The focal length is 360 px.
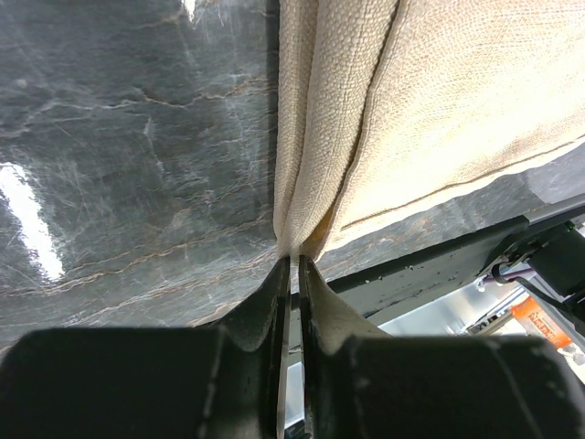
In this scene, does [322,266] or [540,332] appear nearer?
[322,266]

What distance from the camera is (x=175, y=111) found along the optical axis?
8.7cm

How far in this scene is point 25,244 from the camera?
0.313 ft

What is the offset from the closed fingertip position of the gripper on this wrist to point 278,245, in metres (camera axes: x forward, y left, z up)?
(0.000, 0.006, 0.008)

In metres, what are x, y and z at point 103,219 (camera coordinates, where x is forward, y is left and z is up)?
(0.101, 0.055, 0.001)

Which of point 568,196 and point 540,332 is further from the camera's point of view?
point 540,332

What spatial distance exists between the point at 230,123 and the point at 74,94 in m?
0.037

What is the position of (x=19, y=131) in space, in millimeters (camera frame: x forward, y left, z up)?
(73, 58, 19)

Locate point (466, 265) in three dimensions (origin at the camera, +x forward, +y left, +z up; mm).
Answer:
(356, -169, -45)

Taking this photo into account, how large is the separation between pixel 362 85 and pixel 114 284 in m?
0.105

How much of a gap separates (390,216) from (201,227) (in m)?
0.092

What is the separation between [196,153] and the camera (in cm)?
9.9

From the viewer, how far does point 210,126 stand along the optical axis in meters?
0.095

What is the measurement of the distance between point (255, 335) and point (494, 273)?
0.422 meters

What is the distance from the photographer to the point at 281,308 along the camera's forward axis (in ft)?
0.345

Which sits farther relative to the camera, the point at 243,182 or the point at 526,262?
the point at 526,262

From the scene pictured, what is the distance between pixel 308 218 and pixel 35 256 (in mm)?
83

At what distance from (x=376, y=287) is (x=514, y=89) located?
0.556ft

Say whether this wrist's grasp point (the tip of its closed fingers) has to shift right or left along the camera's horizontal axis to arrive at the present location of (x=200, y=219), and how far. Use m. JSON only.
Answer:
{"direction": "left", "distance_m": 0.031}

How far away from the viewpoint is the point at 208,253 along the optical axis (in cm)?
13.9

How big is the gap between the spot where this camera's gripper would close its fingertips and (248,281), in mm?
32

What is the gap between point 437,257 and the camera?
11.51 inches

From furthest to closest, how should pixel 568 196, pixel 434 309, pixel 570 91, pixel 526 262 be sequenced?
pixel 434 309, pixel 526 262, pixel 568 196, pixel 570 91

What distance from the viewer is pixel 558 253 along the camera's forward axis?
0.387 meters

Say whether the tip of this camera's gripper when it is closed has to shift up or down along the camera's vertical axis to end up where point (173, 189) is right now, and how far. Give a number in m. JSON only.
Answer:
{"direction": "up", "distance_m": 0.028}

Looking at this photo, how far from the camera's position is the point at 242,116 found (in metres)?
0.097

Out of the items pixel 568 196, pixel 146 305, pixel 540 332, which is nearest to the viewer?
pixel 146 305
